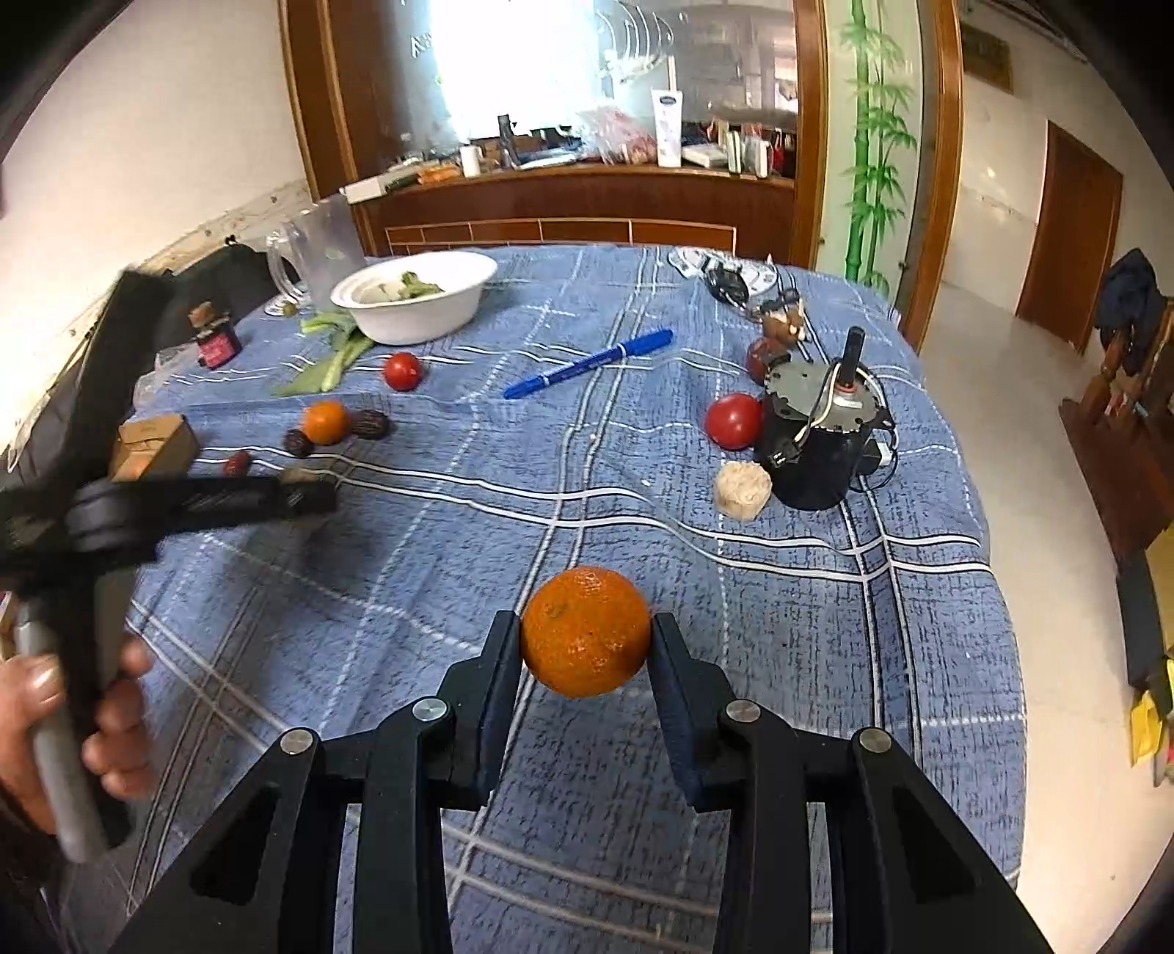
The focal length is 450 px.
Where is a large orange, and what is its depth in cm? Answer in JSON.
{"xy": [585, 630], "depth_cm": 10.6}
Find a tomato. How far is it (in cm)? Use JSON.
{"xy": [402, 370], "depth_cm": 30.3}
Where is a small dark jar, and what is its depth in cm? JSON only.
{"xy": [217, 343], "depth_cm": 42.1}
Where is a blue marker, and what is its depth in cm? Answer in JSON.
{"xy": [591, 362], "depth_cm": 30.4}
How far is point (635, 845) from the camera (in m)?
0.12
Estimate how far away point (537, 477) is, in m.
0.24
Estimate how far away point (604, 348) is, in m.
0.32
